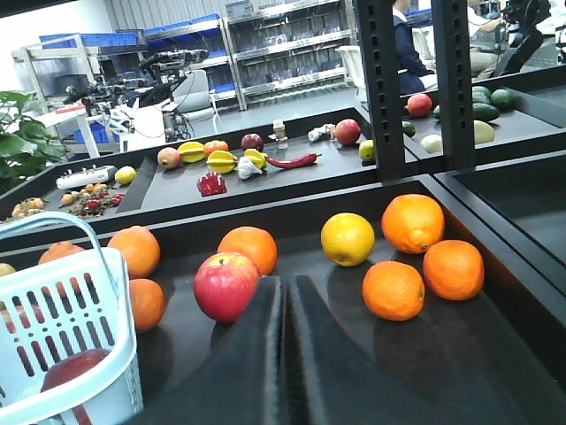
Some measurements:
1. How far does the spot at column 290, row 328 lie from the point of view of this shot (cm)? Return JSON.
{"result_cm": 10.1}
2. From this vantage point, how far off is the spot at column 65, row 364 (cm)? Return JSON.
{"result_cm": 48.2}
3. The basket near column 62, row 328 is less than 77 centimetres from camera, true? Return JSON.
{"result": true}
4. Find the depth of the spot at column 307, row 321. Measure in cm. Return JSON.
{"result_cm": 9.1}
